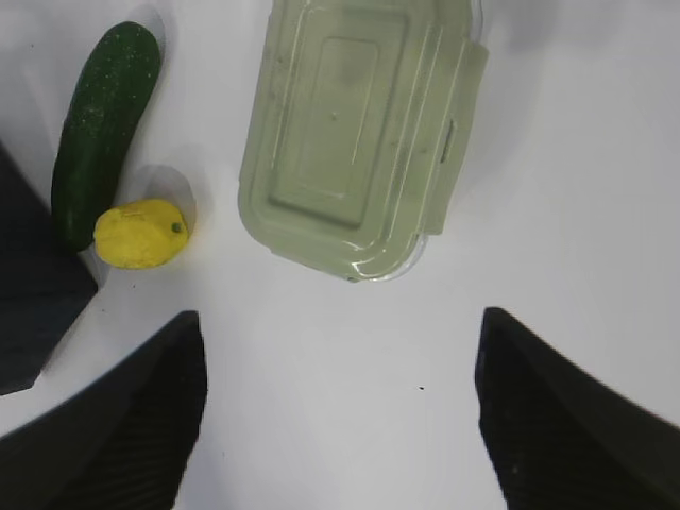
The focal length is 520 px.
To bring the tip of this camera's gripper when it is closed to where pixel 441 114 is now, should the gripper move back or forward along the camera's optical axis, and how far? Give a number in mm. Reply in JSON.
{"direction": "forward", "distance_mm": 97}

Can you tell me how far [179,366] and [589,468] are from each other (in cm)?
7.2

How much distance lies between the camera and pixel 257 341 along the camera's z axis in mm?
339

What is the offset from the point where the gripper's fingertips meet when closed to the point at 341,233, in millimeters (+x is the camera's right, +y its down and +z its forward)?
(1, -26, 117)

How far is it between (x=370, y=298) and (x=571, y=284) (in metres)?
0.106

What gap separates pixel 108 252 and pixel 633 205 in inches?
11.78

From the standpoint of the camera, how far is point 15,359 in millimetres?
378

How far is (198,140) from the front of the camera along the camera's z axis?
13.91 inches

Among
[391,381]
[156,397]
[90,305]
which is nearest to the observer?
[156,397]

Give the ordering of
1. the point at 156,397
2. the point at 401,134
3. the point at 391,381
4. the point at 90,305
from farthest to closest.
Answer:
the point at 90,305, the point at 391,381, the point at 401,134, the point at 156,397

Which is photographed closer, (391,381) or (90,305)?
(391,381)

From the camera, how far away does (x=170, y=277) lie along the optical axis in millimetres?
372

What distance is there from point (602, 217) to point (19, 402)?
49.0cm

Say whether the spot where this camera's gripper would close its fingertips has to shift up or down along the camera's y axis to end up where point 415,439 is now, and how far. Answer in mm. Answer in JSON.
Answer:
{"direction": "down", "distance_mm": 88}

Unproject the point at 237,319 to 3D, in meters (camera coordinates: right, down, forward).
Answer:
(-0.069, 0.056, 0.346)

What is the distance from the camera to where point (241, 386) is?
34.7 centimetres

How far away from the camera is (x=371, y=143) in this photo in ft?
0.751

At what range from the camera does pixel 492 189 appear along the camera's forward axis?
264 mm

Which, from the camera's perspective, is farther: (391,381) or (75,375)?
(75,375)

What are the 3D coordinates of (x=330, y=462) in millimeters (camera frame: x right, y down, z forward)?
(-7, 138, 318)

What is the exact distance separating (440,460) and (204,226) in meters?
0.207

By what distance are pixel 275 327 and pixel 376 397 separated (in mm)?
78

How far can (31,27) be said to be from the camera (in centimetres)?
43.2

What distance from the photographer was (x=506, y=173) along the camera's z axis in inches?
10.25

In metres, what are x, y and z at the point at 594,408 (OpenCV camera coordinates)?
(0.038, 0.026, 0.078)

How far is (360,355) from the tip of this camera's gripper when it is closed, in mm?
189

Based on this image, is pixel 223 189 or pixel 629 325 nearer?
pixel 629 325
